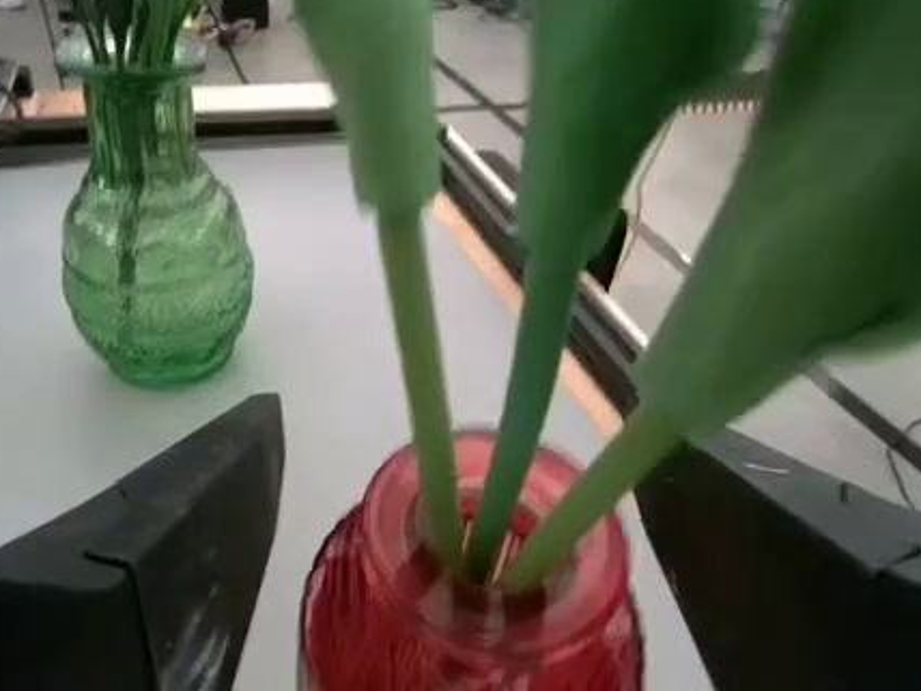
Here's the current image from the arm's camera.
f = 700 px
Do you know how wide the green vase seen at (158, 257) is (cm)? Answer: 6.6 centimetres
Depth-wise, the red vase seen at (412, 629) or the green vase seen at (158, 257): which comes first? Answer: the red vase
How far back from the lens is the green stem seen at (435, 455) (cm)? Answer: 8.9 centimetres
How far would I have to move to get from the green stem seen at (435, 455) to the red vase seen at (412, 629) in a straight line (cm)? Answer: 2.2 centimetres
